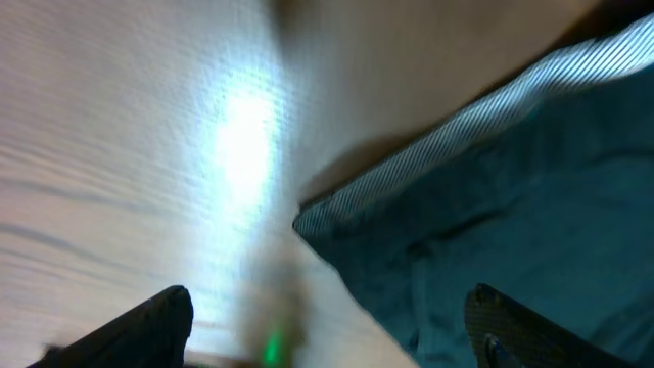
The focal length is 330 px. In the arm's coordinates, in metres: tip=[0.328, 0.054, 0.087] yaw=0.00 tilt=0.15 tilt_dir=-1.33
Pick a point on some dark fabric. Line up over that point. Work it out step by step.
Dark fabric: at (525, 219)
Where the gripper would land: (322, 144)
Gap right in the image ≈ 0.120 m
Gap up in the image ≈ -0.044 m
Image right, in the arm's axes = (cos(yaw), sin(yaw)) = (cos(0.00), sin(0.00)) = (1.000, 0.000)
Image up, in the arm's axes = (-sin(yaw), cos(yaw)) = (0.000, 1.000)
Move = gap right × image right + gap up × image up = 0.120 × (1.000, 0.000) + (-0.044) × (0.000, 1.000) = (0.120, -0.044) m
Goal = tip + move = (0.328, 0.054) + (0.120, -0.044) = (0.448, 0.010) m
Distance to move = √(0.120² + (-0.044)²) = 0.128 m
Lined up before moving (within 0.02 m)? 0.128 ≥ 0.02, so no
